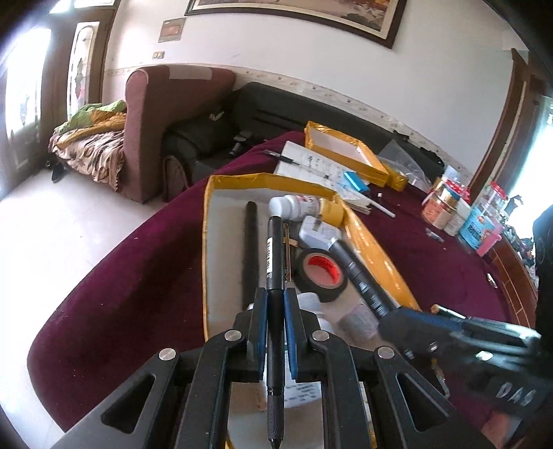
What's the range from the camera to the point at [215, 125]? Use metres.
1.240
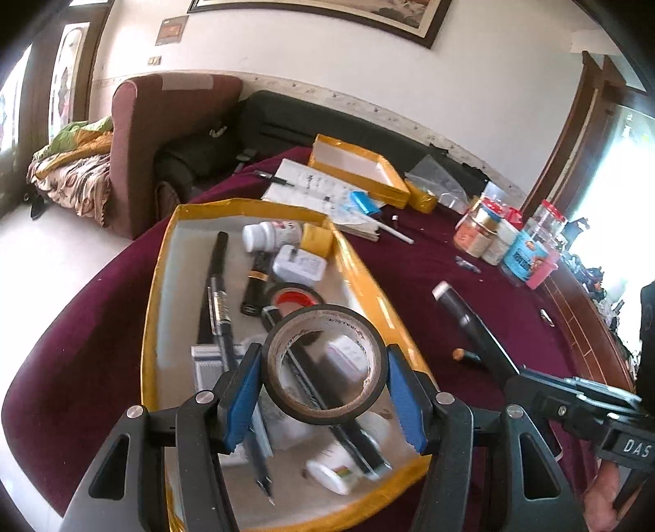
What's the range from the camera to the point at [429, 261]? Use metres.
0.409
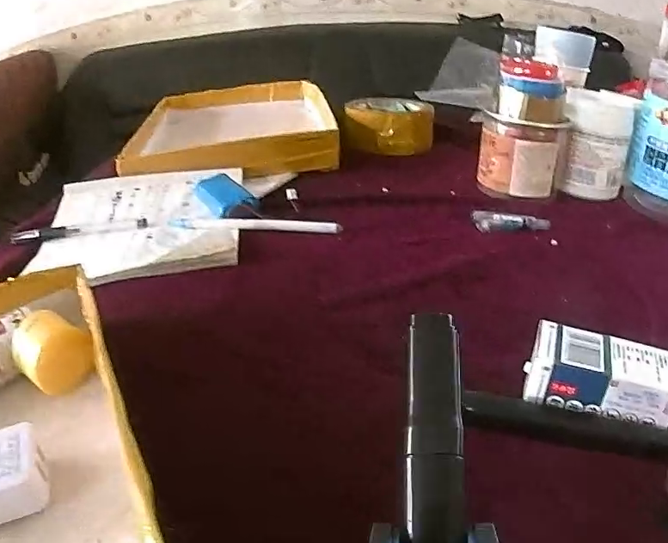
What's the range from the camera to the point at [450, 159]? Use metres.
0.593
